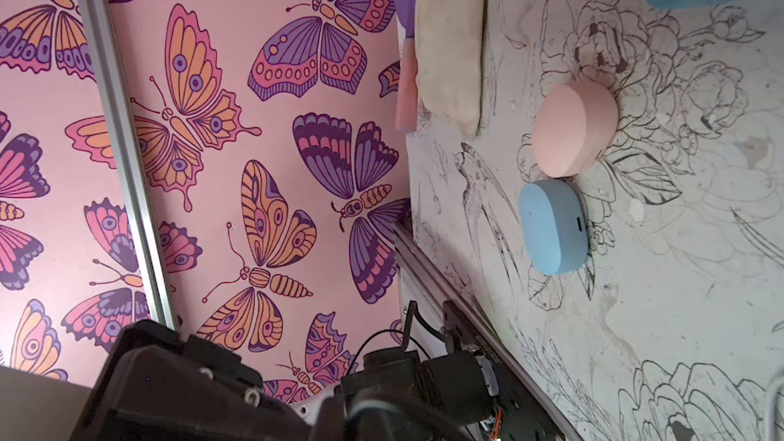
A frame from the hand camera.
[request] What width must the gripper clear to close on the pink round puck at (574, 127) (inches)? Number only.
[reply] 1.7
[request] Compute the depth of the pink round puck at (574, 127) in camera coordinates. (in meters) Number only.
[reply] 0.255
